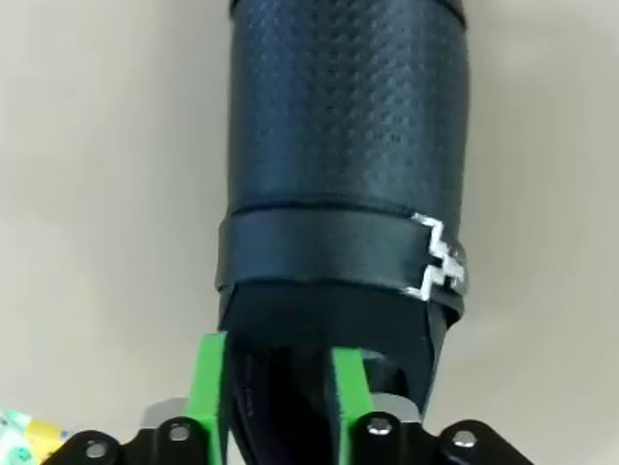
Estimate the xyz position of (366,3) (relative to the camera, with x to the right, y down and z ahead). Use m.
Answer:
(0.017, -0.065, 0.148)

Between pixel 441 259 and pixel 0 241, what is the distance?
24.4 cm

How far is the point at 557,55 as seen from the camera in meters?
0.20

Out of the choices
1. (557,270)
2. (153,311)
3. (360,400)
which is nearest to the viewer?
(360,400)

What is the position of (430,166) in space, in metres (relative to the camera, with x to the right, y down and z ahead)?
(0.035, -0.019, 0.156)

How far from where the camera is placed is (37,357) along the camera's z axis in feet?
1.02

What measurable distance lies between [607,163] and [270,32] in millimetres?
157

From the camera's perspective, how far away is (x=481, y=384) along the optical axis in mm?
272

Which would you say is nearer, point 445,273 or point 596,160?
point 445,273

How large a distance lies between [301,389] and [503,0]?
0.16 meters

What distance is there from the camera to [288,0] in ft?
0.50

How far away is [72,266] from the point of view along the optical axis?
0.28 m

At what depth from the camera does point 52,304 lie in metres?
0.29

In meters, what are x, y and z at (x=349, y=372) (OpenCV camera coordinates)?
(0.010, 0.035, 0.134)

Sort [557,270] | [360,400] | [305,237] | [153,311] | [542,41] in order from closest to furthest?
[360,400]
[305,237]
[542,41]
[557,270]
[153,311]

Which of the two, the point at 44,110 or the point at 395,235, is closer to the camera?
the point at 395,235

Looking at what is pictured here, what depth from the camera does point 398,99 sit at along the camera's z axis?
0.15 meters

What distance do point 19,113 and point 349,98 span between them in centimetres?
18.3

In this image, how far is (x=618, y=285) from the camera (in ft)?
0.78

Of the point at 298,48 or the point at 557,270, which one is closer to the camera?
the point at 298,48

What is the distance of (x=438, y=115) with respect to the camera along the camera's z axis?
0.516ft

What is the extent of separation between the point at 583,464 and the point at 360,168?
259 millimetres
